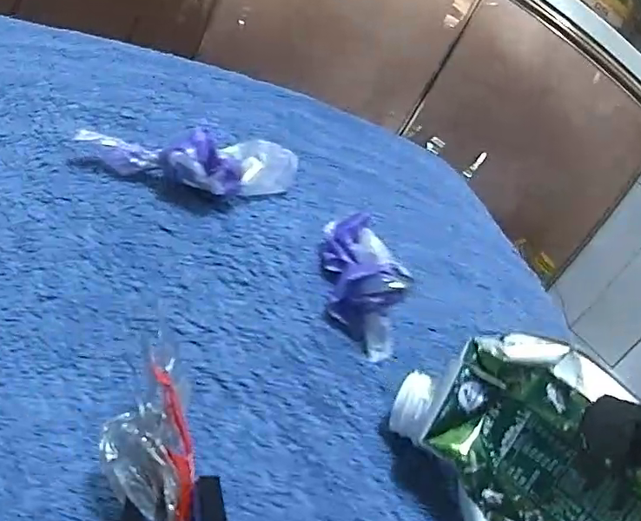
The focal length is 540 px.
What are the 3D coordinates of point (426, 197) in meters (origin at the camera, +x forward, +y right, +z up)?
(0.469, 0.096, 0.057)

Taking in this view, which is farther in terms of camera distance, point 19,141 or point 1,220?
point 19,141

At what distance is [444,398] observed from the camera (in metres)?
0.20

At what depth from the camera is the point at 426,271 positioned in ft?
1.17

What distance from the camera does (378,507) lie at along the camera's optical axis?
188 mm

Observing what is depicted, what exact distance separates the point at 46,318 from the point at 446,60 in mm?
977

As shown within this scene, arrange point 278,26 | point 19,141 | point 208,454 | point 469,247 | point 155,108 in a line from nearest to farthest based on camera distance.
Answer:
point 208,454, point 19,141, point 155,108, point 469,247, point 278,26

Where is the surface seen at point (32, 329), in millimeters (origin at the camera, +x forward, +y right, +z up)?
(165, -100, -22)

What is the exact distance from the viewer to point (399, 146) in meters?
0.54

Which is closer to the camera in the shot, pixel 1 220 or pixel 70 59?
pixel 1 220

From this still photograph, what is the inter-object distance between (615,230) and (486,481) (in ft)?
3.21

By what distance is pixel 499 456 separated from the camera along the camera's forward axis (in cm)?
18.4

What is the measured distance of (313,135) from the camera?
439 mm

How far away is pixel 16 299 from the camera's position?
0.17 metres

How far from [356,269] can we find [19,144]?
185 millimetres

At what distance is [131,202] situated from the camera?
251 millimetres

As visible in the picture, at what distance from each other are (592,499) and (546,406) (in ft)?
0.13

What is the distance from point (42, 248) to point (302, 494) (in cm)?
14.1

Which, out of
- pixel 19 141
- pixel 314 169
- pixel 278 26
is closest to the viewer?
pixel 19 141

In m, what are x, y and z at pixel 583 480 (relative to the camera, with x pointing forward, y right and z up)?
(0.163, 0.099, -0.071)

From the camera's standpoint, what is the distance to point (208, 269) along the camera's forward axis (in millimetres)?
239

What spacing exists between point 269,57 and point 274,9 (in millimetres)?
106

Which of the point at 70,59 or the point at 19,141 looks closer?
the point at 19,141
